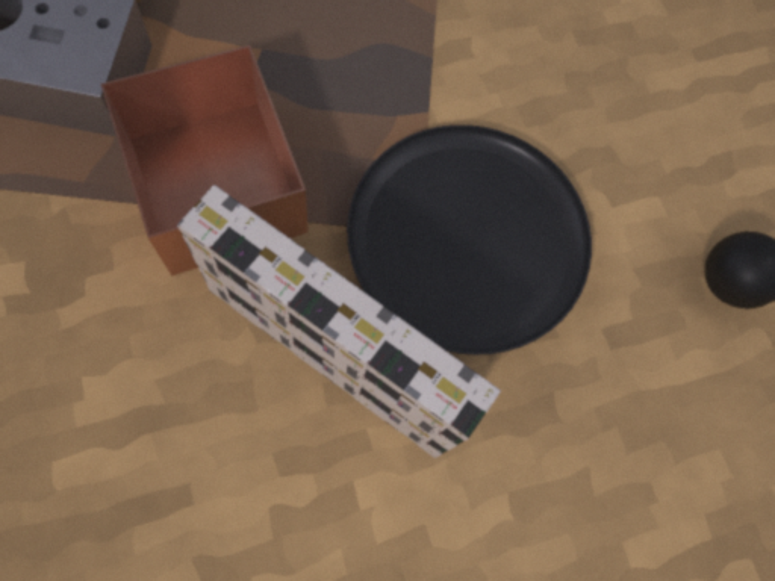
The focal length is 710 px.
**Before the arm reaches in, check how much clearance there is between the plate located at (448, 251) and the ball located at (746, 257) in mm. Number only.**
83

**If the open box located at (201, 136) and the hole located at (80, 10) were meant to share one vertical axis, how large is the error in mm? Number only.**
143

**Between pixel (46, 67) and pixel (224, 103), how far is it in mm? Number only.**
123

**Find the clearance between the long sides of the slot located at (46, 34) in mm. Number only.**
12

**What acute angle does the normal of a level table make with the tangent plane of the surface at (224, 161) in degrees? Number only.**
90

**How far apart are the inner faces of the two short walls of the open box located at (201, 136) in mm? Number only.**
114

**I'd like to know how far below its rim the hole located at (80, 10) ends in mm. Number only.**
5

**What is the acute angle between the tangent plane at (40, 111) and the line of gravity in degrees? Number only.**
0

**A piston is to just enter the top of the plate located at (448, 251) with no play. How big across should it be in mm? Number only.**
178

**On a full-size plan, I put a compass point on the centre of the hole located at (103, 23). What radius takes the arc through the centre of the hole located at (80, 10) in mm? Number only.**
19

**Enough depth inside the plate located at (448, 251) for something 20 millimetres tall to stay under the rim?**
No

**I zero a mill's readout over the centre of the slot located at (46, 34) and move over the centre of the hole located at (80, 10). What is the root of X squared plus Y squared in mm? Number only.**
29

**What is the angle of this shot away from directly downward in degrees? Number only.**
19

